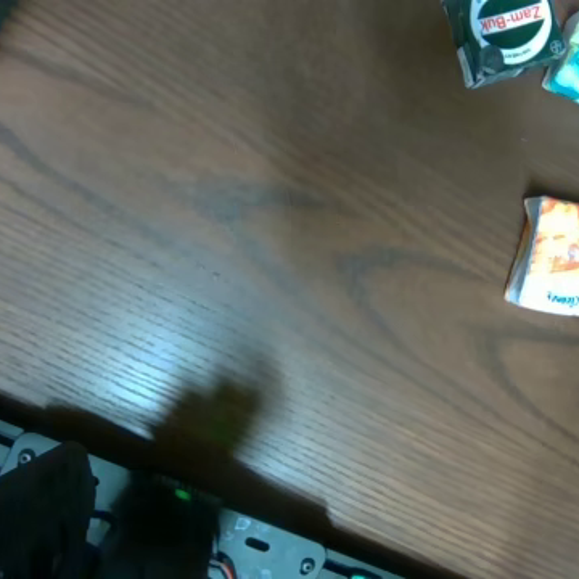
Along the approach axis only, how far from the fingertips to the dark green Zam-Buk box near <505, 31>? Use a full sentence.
The axial distance from the jaws to the dark green Zam-Buk box near <505, 31> is 29.6 cm.
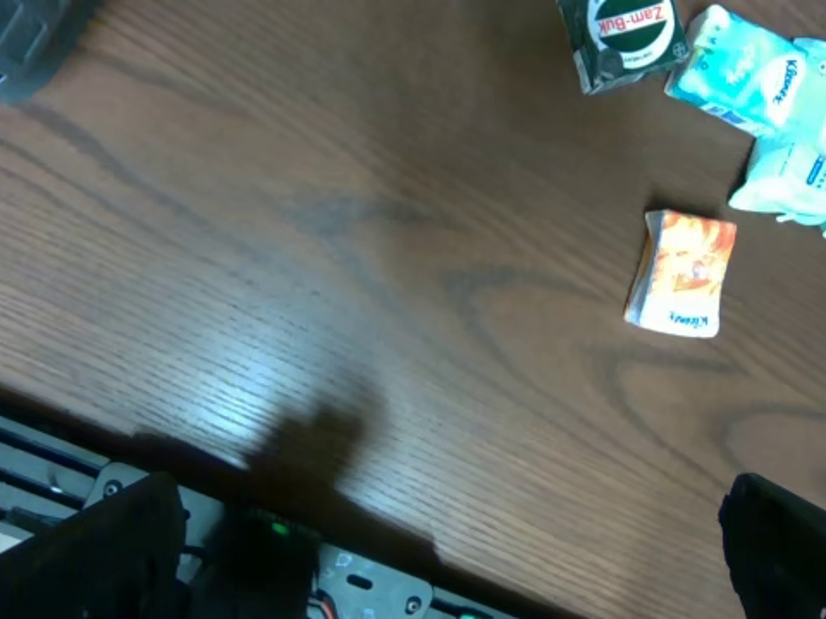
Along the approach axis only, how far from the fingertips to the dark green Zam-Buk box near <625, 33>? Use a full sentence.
The axial distance from the jaws to the dark green Zam-Buk box near <625, 33> is 29.6 cm.
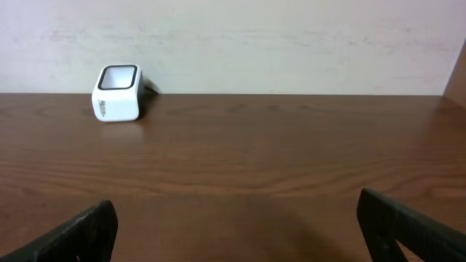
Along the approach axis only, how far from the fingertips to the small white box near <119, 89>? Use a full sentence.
The axial distance from the jaws to the small white box near <119, 89> is 37.7 cm.
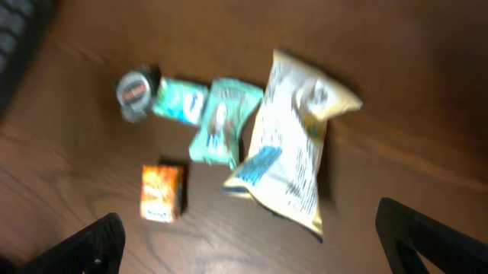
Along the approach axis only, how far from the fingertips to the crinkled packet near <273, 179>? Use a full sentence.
The axial distance from the jaws to the crinkled packet near <273, 179> is 15.6 cm.
